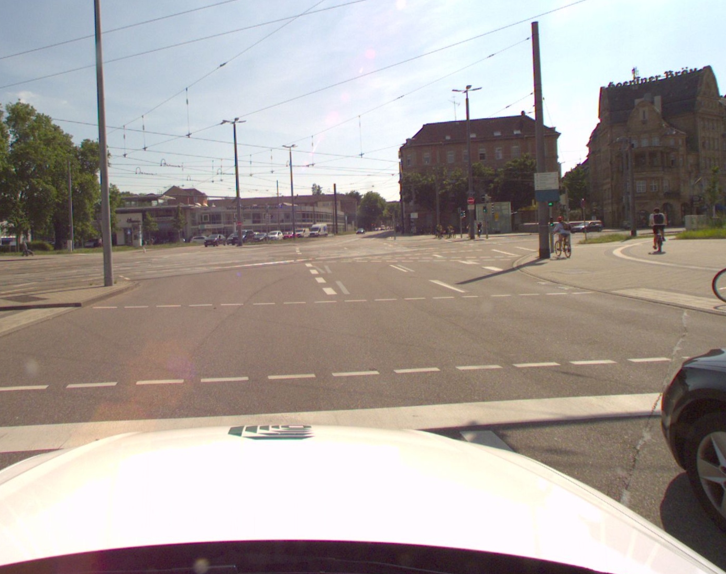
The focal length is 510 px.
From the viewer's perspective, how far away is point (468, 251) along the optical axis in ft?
101

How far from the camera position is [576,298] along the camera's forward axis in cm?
1235

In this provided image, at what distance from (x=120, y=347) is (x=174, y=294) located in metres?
6.38

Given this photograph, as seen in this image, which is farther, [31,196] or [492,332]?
[31,196]

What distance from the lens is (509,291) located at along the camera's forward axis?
1359cm

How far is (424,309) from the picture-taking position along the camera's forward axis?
10433mm

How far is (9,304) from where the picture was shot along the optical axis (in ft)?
32.7

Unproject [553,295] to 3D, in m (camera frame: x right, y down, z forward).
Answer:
(4.20, 0.13, 12.73)

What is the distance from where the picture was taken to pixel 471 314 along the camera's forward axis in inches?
390

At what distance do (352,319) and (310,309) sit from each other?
1.49m

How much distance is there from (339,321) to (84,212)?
69.9m

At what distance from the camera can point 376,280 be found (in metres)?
16.3

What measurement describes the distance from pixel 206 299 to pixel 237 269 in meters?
8.97

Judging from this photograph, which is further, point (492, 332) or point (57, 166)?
point (57, 166)

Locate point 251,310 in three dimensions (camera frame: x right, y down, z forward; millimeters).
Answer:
(-2313, 472, 10332)

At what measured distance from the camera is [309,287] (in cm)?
1454

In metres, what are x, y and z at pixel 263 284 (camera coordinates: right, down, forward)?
(-3.02, -0.05, 15.09)

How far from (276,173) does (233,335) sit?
1087 inches

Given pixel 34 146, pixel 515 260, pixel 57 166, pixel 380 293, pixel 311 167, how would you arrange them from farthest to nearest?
pixel 57 166 > pixel 34 146 > pixel 311 167 > pixel 515 260 > pixel 380 293

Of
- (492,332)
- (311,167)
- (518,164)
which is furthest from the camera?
(518,164)

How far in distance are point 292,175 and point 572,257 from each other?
2258 inches

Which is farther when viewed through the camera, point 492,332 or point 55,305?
point 55,305

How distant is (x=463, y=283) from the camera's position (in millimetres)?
15362
